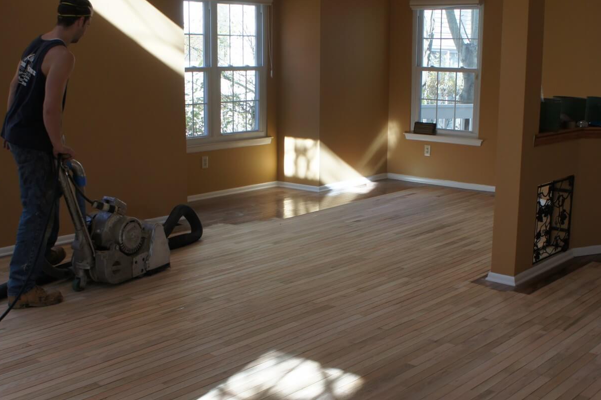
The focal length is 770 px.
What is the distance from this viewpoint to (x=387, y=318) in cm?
451

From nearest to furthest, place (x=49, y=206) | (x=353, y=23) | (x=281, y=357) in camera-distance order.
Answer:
(x=281, y=357), (x=49, y=206), (x=353, y=23)

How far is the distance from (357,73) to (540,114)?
12.6 ft

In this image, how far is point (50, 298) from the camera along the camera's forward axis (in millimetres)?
4761

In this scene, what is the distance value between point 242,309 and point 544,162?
92.2 inches

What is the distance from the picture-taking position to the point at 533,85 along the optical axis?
16.9 ft

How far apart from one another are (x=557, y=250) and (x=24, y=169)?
12.4ft

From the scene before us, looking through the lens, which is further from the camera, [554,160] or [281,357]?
[554,160]

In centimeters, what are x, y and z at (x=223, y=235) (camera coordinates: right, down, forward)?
(-66, 30, 662)

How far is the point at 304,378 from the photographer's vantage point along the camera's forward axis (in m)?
3.66

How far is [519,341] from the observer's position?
165 inches

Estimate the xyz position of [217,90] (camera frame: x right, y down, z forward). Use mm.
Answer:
(-885, -1161, 8285)

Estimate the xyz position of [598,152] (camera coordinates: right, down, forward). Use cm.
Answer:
(228, -36, 591)

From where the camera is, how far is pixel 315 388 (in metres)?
3.56

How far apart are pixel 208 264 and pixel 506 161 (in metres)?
2.23

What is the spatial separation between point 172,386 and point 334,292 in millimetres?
1664

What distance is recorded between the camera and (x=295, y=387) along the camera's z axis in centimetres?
357

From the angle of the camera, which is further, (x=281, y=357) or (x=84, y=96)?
(x=84, y=96)

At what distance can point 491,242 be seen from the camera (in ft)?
19.9

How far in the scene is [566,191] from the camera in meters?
5.77

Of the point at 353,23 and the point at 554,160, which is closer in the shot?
the point at 554,160

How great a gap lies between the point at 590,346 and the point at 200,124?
514cm

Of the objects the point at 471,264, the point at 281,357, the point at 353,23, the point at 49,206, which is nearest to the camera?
the point at 281,357
